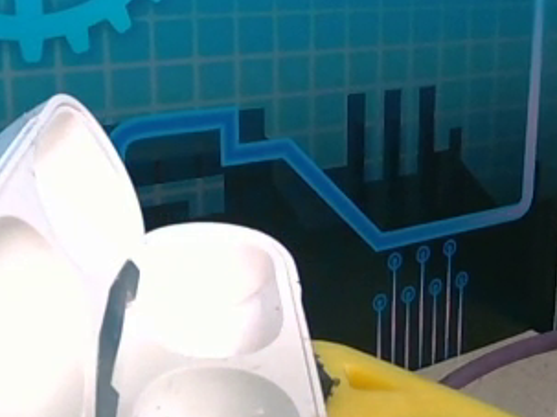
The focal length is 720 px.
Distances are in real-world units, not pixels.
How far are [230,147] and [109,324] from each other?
1.726ft

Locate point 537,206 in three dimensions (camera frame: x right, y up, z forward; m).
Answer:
(0.284, 0.005, 0.830)

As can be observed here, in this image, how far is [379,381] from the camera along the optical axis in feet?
0.263

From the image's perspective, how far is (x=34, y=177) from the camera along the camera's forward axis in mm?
73

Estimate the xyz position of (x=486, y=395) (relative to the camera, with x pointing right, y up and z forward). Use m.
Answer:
(0.197, -0.177, 0.738)

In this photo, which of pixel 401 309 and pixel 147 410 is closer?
pixel 147 410

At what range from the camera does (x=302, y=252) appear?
0.665m

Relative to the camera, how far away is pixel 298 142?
63.5 centimetres

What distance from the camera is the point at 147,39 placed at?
21.07 inches

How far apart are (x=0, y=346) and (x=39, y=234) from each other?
1.4 centimetres

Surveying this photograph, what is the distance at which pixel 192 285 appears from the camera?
85mm

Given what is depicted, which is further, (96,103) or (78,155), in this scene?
(96,103)

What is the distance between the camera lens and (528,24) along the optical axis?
2.482ft

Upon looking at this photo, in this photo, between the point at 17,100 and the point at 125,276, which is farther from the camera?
the point at 17,100

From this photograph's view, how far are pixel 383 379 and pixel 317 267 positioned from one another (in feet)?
1.959

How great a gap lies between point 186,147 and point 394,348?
32.3cm

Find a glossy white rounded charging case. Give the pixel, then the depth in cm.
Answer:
(109, 403), 7.5 cm

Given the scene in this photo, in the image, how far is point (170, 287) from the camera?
0.084 meters
